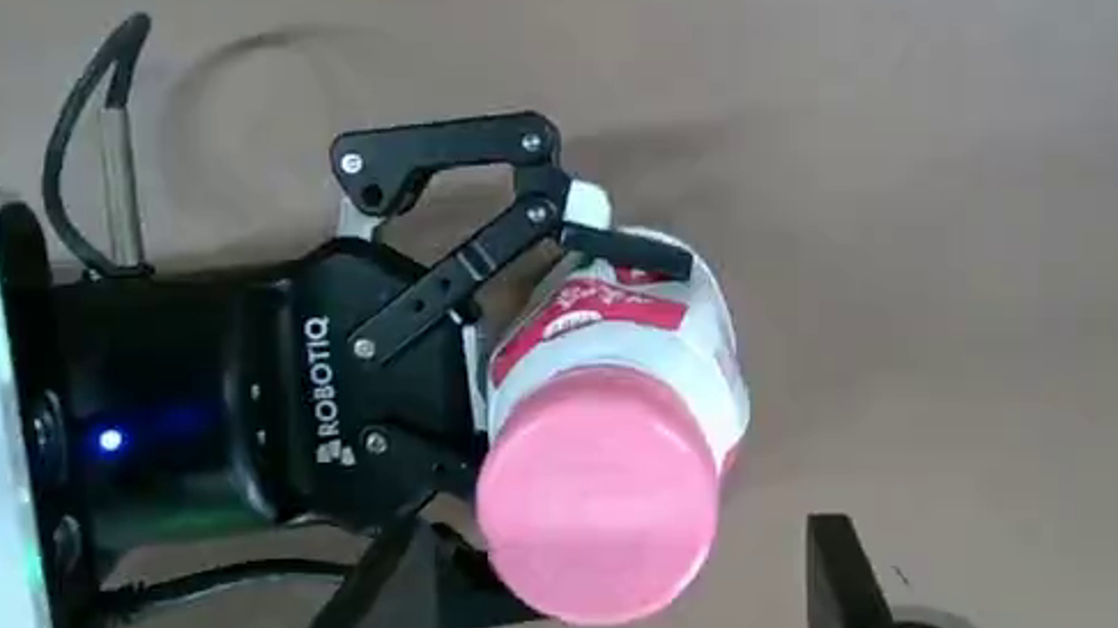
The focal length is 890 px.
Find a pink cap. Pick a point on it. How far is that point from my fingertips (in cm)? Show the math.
Where the fingertips would meet: pixel (626, 541), depth ≈ 15.6 cm
Pink cap: pixel (596, 488), depth ≈ 14.1 cm
Forward = object depth − fingertip depth = 14.1 − 15.6 = -1.5 cm
Right of the fingertips ≈ -0.4 cm
Down from the fingertips ≈ -1.4 cm
Total distance = √(forward² + right² + down²) = √((-1.5)² + (-0.4)² + (-1.4)²) = 2.1 cm
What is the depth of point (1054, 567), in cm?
35.5
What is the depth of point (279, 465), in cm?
24.2
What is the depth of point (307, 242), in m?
0.339
